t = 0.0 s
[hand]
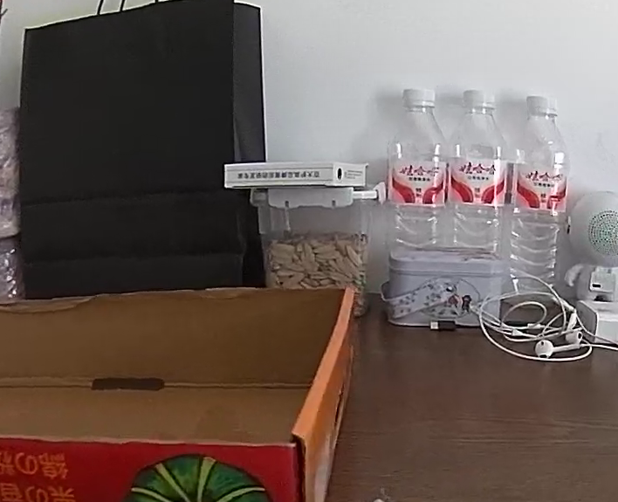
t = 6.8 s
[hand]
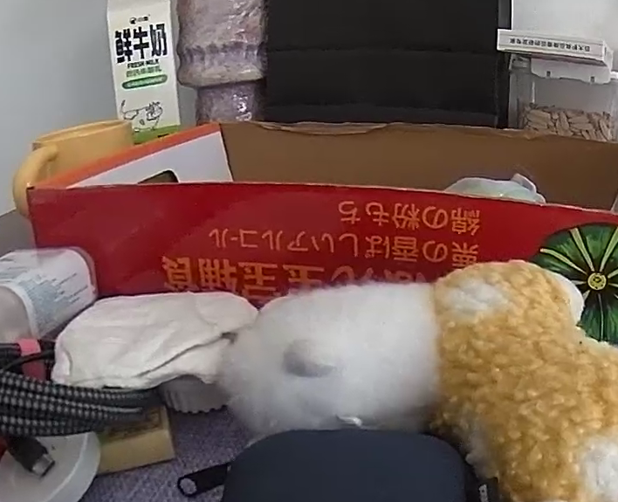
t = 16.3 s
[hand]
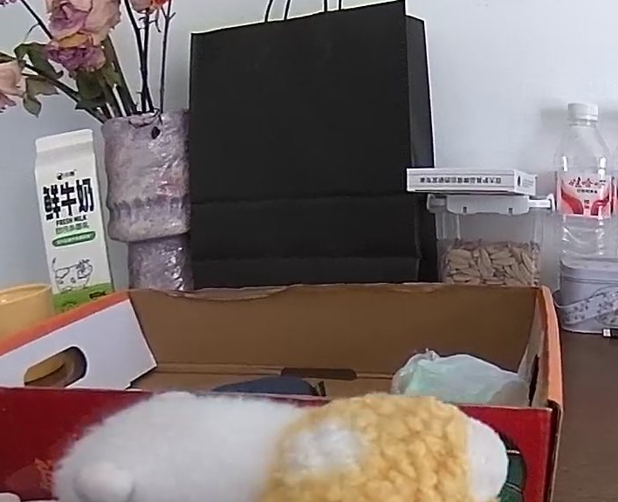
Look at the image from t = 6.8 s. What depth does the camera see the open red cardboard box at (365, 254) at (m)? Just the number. 0.277
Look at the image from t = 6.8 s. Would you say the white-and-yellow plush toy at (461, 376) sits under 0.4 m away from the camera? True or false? True
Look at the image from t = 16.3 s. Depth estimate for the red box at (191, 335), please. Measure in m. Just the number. 0.508
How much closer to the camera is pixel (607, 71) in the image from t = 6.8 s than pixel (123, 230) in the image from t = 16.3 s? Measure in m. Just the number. 0.181
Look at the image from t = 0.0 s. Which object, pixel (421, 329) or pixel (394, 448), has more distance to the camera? pixel (421, 329)
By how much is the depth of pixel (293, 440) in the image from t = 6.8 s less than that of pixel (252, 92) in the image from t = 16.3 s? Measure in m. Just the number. 0.524
